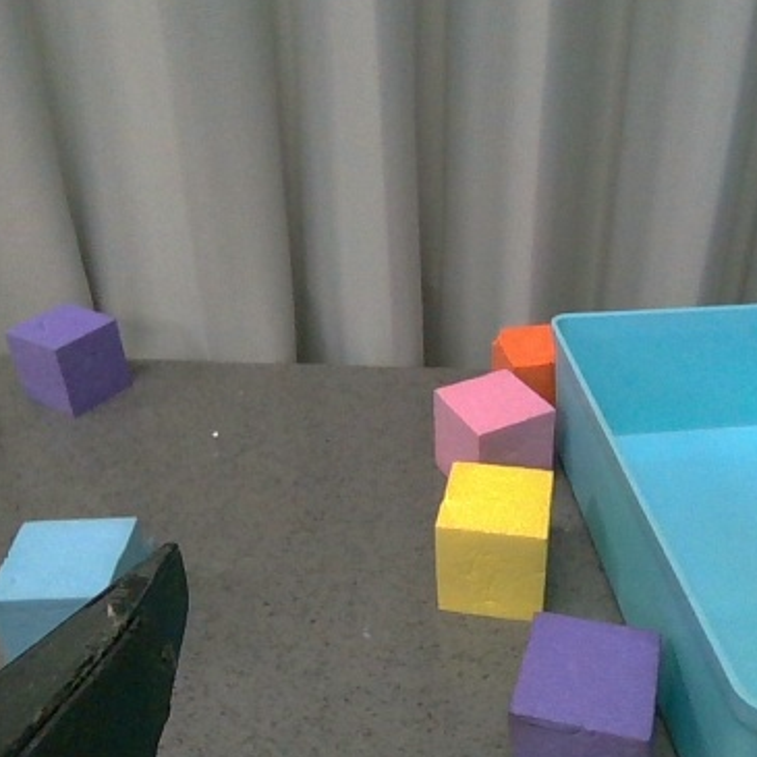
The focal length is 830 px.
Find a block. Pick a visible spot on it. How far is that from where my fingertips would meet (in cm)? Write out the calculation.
Where the fingertips would meet: pixel (505, 567), depth: about 10.0 cm
Block: pixel (585, 693), depth: about 34.6 cm
Ahead = object depth - fingertip depth = 34.6 - 10.0 = 24.6 cm
Right of the fingertips: about 5.3 cm
Down from the fingertips: about 10.9 cm
Distance = sqrt(ahead^2 + right^2 + down^2) = sqrt(24.6^2 + 5.3^2 + 10.9^2) = 27.4 cm
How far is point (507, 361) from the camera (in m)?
0.609
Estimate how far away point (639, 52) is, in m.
0.641
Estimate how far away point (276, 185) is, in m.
0.667
